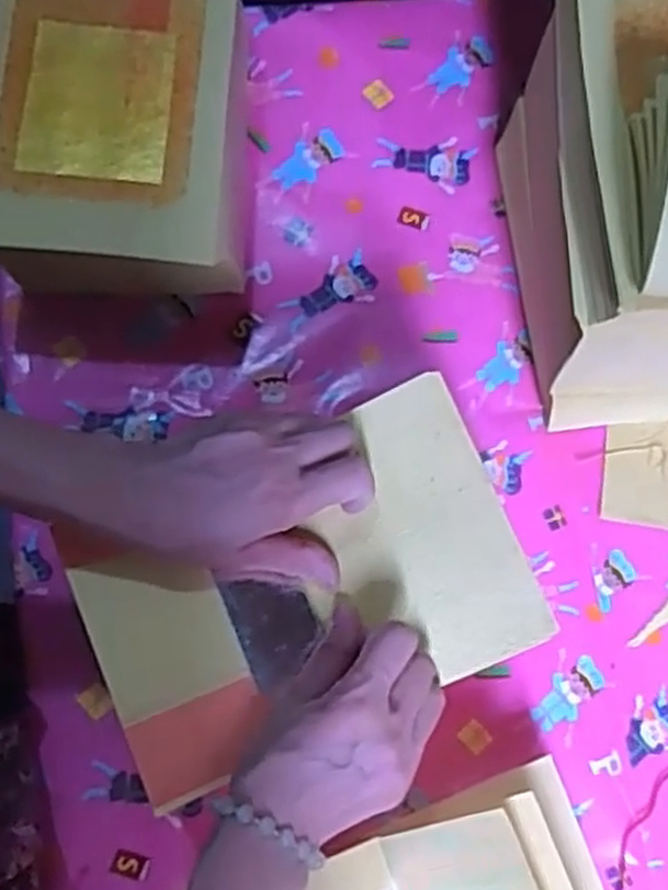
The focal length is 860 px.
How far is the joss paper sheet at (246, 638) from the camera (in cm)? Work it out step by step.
Edges: (98, 670), (498, 494)
True span ≈ 23.1 cm
Apparent span = sqrt((498 - 98)^2 + (670 - 494)^2) = 437 px
Distance = focal length * true span / apparent span = 860 * 23.1 / 437 = 45.5 cm
